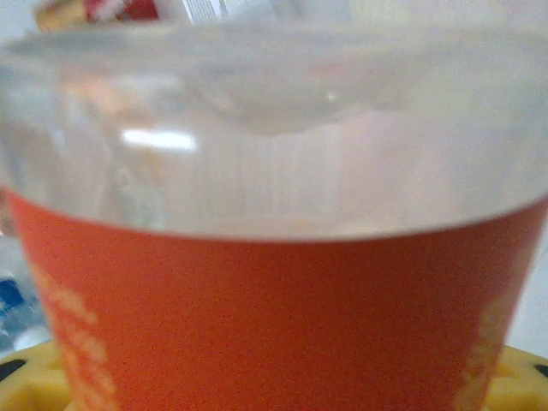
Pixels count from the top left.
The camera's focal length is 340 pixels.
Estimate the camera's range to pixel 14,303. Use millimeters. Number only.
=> 339
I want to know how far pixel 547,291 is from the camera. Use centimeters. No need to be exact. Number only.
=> 27
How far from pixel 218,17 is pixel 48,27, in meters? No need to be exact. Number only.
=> 0.20
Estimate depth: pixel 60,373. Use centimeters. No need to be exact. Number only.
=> 6
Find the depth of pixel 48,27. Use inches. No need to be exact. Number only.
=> 15
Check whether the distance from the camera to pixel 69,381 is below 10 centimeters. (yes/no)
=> yes
